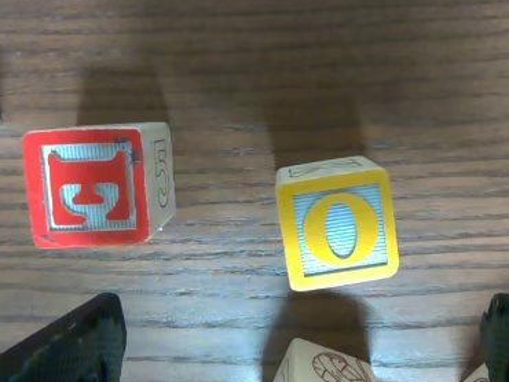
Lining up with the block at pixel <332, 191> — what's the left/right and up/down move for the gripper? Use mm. right 9 mm, up 16 mm
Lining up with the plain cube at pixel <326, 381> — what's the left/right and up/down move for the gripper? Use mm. right 9 mm, down 43 mm
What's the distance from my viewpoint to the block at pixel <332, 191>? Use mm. 114 mm
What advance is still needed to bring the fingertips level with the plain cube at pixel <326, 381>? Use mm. 19 mm
